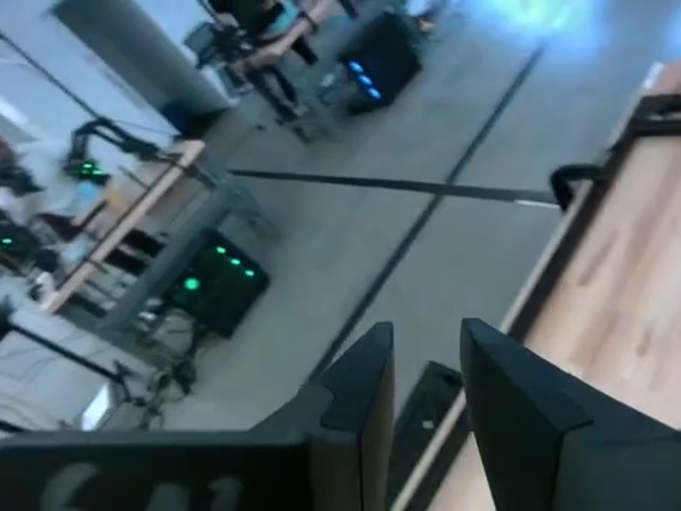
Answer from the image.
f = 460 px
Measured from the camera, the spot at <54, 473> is 3.8 centimetres away.
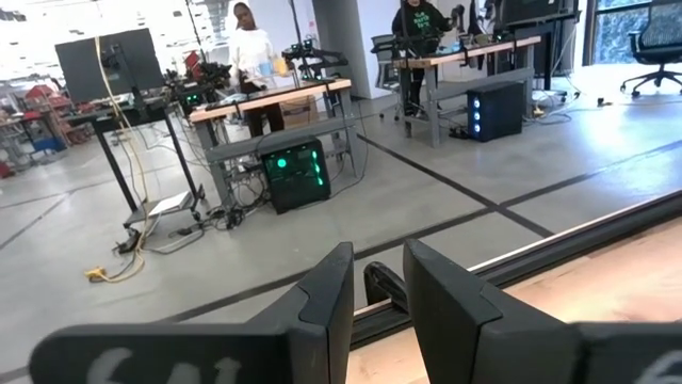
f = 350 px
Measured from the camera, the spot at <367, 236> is 215.6 centimetres away.
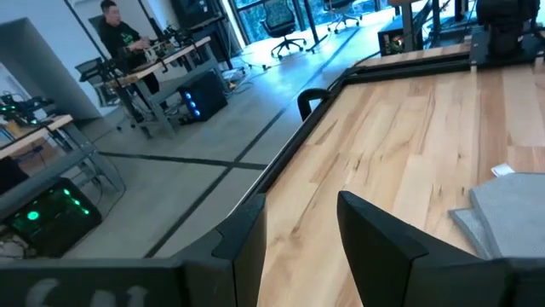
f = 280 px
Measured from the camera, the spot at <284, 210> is 47.0 centimetres away.
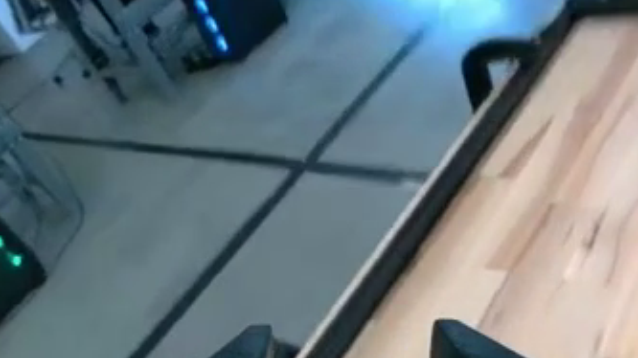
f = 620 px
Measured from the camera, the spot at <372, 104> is 264.8 centimetres away.
